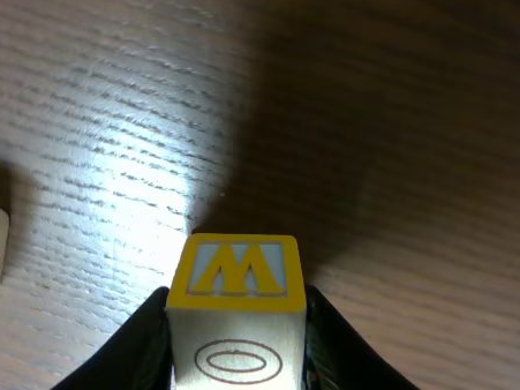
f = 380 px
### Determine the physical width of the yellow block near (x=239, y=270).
2.8 cm.

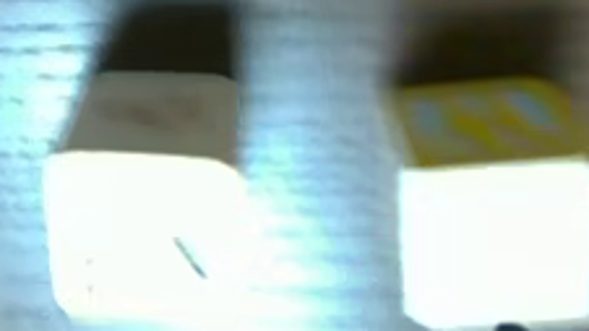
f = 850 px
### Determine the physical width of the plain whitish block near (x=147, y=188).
3.1 cm.

